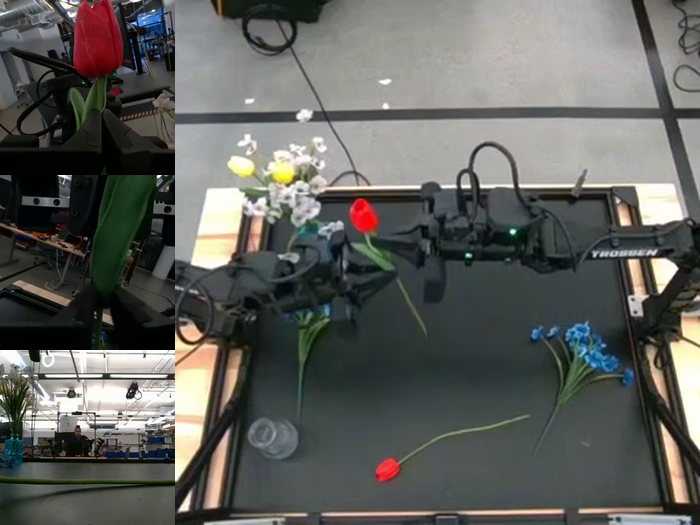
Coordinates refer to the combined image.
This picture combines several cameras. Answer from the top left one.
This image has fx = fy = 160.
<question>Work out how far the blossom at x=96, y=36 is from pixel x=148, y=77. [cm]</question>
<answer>roughly 120.6 cm</answer>
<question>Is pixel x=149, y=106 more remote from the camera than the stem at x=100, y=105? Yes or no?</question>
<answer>yes</answer>
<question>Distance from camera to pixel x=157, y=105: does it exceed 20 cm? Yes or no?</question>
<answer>yes</answer>
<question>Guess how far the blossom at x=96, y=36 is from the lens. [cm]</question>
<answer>roughly 10.1 cm</answer>
